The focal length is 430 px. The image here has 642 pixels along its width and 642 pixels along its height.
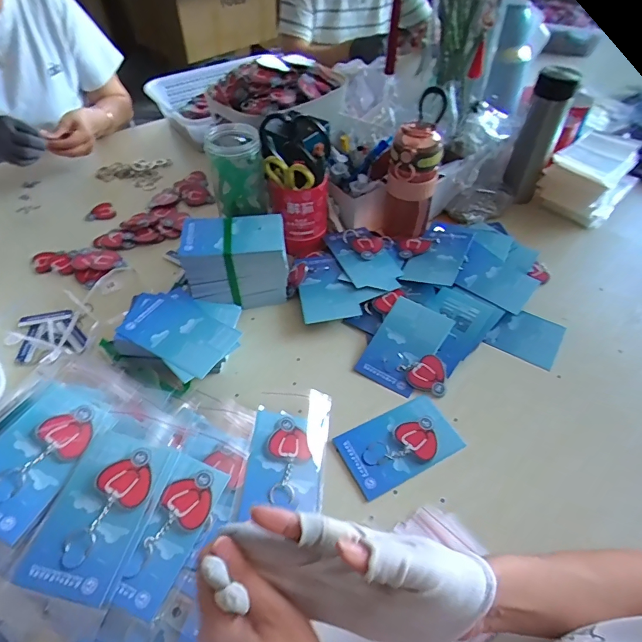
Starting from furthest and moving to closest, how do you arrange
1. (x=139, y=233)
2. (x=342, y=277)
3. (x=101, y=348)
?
(x=139, y=233)
(x=342, y=277)
(x=101, y=348)

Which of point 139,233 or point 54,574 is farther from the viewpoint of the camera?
point 139,233

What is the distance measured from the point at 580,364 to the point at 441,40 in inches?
28.68

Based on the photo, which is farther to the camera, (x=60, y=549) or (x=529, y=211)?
(x=529, y=211)

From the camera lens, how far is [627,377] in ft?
1.91

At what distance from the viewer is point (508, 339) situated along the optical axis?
2.014 feet

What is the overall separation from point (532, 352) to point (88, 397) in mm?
562

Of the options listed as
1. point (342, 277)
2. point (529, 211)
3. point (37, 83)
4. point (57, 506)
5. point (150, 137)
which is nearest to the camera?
point (57, 506)

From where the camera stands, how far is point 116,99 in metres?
1.06

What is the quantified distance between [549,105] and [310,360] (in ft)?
2.12

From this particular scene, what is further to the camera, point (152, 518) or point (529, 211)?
point (529, 211)

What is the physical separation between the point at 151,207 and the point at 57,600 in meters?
0.66

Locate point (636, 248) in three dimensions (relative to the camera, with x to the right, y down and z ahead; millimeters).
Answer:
(561, -129, 772)

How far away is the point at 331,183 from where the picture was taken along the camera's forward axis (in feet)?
2.41

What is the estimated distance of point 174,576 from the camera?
384 millimetres

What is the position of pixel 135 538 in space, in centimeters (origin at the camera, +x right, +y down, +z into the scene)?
(-16.5, 19.4, 38.6)

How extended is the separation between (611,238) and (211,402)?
0.76 m

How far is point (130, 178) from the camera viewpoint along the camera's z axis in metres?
0.90

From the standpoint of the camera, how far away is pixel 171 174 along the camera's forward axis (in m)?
0.92

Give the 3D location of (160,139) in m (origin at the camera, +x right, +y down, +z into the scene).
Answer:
(-0.394, -0.447, 1.067)

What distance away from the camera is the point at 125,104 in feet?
3.53

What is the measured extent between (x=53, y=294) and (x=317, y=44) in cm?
134.1

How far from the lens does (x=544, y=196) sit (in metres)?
0.83
